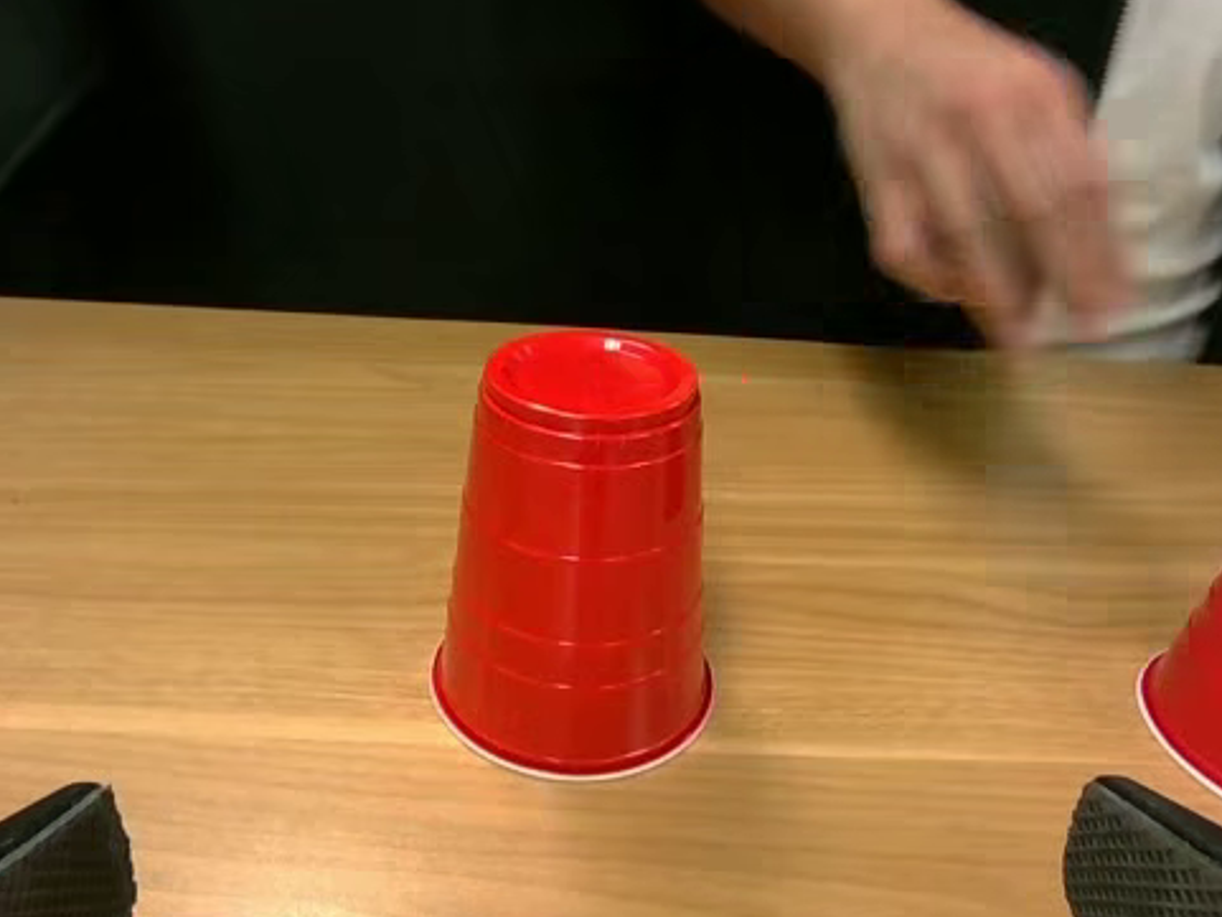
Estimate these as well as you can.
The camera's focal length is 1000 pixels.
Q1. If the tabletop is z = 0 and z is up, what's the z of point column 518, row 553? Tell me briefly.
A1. Its height is 7.1 cm.

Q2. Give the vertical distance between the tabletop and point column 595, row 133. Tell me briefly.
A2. It's 9.9 cm up.

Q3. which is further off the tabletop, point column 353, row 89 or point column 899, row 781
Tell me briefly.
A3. Point column 353, row 89 is higher.

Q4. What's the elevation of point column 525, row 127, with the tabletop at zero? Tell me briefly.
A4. It's 10.0 cm up.

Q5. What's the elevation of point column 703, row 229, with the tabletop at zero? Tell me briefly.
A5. It's 4.4 cm up.

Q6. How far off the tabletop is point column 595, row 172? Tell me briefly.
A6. Its height is 7.5 cm.

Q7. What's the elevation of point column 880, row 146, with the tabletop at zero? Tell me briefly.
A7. It's 15.1 cm up.

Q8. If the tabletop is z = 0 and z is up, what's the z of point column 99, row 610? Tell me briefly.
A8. It's 0.0 cm up.

